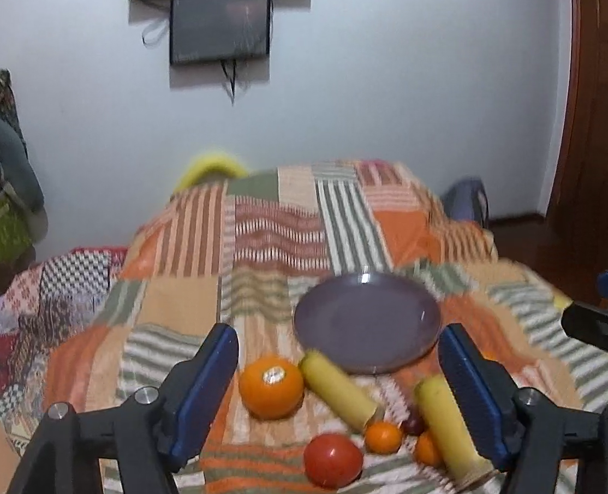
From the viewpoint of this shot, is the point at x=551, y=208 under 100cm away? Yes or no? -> No.
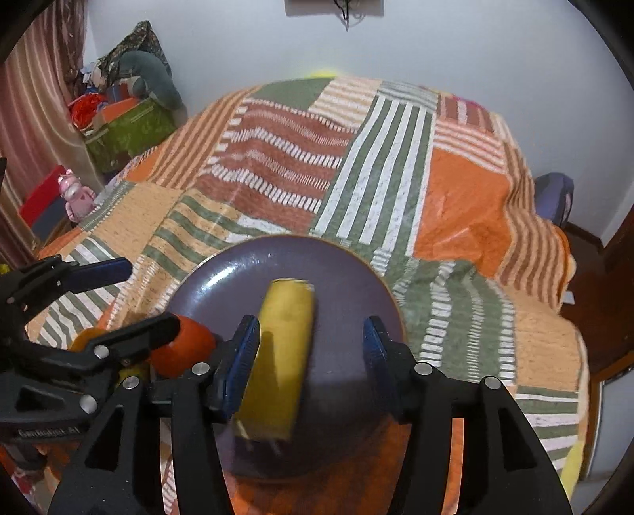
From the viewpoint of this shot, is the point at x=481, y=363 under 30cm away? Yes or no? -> Yes.
